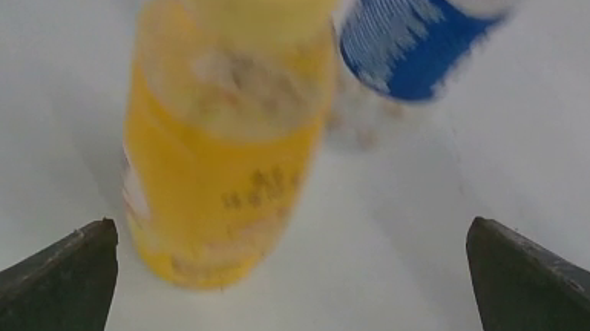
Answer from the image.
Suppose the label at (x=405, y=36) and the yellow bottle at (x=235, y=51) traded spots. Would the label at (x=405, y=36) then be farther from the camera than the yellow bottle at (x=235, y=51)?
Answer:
no
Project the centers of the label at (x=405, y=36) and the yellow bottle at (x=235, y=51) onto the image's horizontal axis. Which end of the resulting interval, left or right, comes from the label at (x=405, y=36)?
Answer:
right
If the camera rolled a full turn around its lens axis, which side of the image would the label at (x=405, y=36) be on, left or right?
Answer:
right
